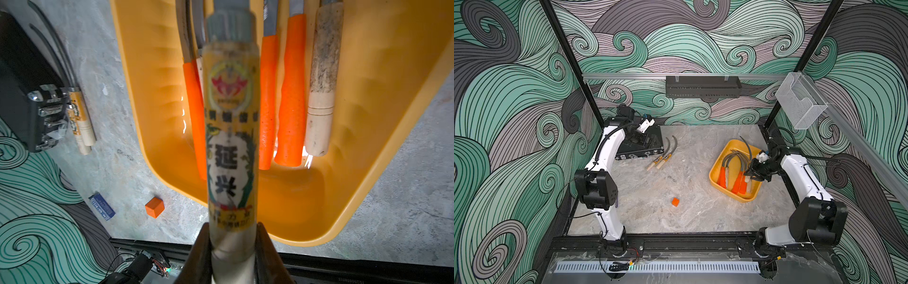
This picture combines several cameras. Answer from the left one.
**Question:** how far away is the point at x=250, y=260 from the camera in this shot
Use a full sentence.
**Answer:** The estimated depth of the point at x=250, y=260 from the camera is 2.5 inches.

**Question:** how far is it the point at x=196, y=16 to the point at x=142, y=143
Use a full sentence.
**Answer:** Taking depth into account, the point at x=196, y=16 and the point at x=142, y=143 are 6.3 inches apart.

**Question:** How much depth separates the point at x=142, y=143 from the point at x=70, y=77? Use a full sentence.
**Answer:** The point at x=70, y=77 is farther from the camera than the point at x=142, y=143 by 5.2 inches.

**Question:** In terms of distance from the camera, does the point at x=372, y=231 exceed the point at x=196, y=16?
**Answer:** Yes

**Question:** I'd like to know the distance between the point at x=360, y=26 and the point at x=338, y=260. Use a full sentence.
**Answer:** Measured in 3D, the distance from the point at x=360, y=26 to the point at x=338, y=260 is 11.7 inches.

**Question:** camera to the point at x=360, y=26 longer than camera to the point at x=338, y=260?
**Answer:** No

